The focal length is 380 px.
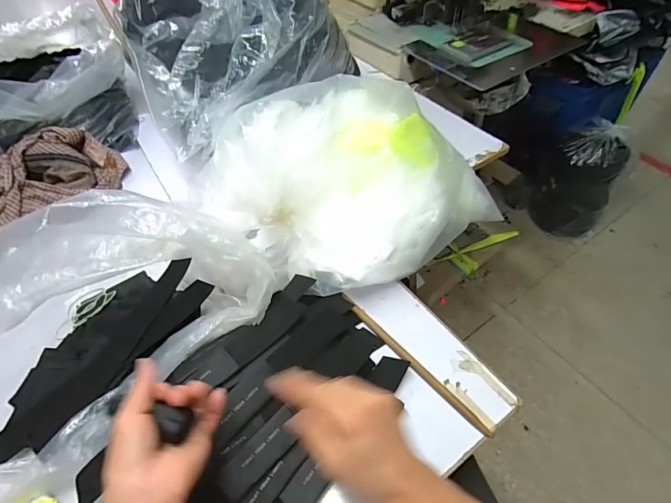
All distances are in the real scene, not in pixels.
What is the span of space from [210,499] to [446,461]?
0.860 feet

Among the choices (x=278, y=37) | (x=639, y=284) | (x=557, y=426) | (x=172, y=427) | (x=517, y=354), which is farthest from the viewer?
(x=639, y=284)

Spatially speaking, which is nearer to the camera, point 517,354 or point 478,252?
point 517,354

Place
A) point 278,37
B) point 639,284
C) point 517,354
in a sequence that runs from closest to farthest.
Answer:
point 278,37, point 517,354, point 639,284

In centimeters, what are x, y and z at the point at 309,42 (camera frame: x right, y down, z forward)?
(-4.5, -35.7, 64.4)

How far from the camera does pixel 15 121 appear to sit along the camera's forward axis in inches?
29.32

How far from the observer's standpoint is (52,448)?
0.422m

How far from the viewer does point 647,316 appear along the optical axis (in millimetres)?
1354

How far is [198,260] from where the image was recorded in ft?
1.867

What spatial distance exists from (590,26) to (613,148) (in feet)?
1.266

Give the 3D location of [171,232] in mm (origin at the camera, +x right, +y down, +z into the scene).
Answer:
(-179, -20, 412)

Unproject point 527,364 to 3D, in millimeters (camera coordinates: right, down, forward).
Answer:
(604, 356, 1185)

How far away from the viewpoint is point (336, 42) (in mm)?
761

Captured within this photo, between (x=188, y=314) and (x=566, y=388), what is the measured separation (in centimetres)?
113.8

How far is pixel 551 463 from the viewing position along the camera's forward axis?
1.069m

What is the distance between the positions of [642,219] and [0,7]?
8.740 ft

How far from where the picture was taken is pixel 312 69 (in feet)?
2.222

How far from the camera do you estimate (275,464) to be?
0.416 m

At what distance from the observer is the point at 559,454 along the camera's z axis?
3.509 feet

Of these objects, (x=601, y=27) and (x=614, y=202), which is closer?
(x=601, y=27)

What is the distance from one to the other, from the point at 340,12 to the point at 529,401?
126.8cm

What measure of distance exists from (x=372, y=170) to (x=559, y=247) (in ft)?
4.315

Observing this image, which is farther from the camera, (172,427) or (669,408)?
(669,408)
